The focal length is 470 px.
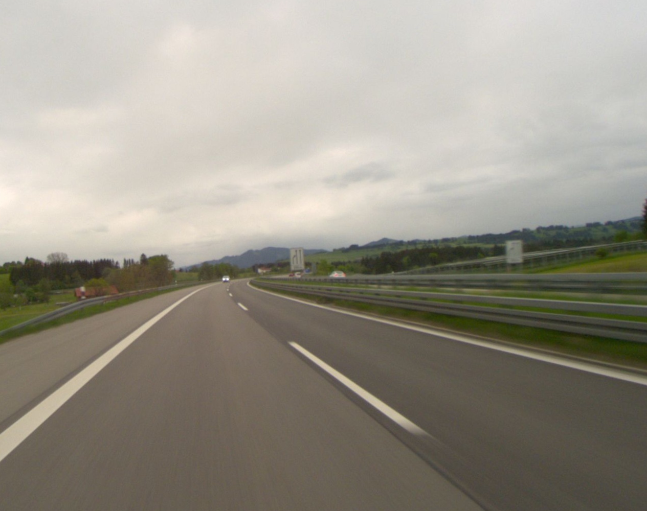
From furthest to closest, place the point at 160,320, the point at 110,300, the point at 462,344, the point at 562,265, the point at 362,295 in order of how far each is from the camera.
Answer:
the point at 562,265
the point at 110,300
the point at 362,295
the point at 160,320
the point at 462,344

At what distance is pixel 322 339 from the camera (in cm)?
1188

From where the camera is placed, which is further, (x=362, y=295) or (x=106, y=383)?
(x=362, y=295)

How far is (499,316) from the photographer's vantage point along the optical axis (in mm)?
11641

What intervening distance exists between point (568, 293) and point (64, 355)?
13.0 m

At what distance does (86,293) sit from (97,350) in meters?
11.1

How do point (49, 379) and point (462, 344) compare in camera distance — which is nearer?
point (49, 379)

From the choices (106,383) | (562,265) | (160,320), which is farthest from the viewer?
(562,265)

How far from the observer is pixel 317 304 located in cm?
2604

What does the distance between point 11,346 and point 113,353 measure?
2771 mm

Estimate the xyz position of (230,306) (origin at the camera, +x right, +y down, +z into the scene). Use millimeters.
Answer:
(-5068, 2688, 24276)

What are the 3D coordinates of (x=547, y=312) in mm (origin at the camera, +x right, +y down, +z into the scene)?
(4169, 1181, 10733)

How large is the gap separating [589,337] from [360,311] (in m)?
11.0

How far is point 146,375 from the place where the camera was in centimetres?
739

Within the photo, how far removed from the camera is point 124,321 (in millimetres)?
17059

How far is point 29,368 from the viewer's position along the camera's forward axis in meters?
7.74

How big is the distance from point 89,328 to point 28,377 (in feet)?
26.3

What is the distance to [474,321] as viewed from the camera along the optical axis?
42.4 feet

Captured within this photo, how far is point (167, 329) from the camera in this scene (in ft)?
46.8

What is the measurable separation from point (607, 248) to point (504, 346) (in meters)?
85.9

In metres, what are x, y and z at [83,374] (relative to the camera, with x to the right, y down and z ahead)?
(-4.18, 2.07, 7.26)

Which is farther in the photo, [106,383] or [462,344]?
[462,344]

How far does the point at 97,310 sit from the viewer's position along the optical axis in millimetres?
20716
